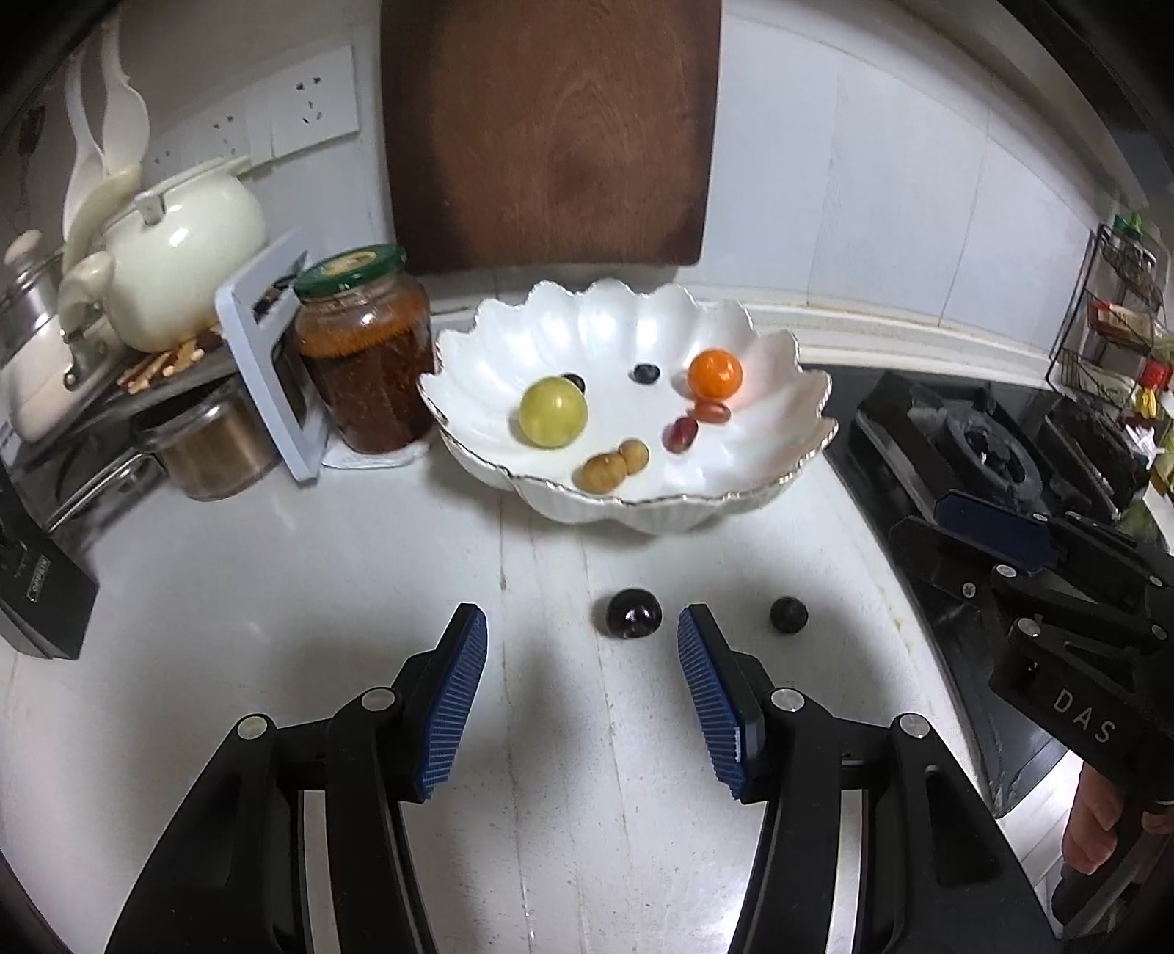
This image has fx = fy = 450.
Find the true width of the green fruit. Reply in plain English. roughly 4.6 centimetres
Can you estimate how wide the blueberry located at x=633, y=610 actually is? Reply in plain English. Around 2.8 centimetres, I'd say.
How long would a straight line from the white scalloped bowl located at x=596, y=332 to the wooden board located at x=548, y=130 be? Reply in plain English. Roughly 19.0 centimetres.
